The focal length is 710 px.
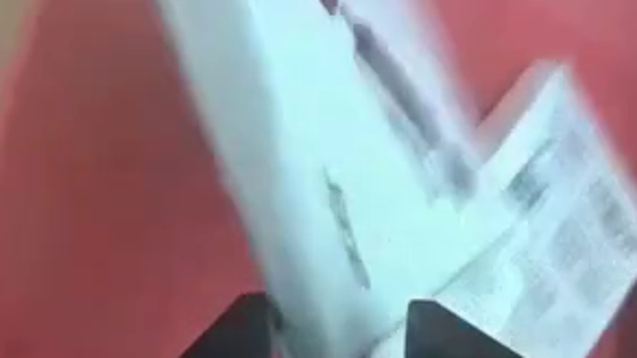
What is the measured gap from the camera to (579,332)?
9.87 inches

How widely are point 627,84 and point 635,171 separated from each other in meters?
0.03

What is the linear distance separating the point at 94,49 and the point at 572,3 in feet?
0.58

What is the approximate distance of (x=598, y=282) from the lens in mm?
255

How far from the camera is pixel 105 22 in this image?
6.95 inches

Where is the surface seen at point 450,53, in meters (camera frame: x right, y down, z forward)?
(0.043, -0.040, 0.236)

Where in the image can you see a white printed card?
(295,125)

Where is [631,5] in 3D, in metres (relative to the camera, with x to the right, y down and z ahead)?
(0.120, -0.066, 0.283)

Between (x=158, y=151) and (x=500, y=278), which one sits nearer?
(x=158, y=151)

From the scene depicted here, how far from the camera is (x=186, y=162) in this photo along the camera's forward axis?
7.42 inches

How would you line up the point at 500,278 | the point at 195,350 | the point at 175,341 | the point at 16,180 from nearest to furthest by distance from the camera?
the point at 195,350, the point at 16,180, the point at 175,341, the point at 500,278

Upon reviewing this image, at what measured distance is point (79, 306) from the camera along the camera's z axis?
0.17 meters

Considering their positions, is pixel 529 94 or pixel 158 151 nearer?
pixel 158 151

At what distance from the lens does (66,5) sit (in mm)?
171

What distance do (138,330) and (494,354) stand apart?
11.9 cm

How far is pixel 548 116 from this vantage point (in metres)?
0.24

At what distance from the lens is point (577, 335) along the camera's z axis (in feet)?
0.82

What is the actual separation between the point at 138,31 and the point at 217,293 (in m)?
0.07
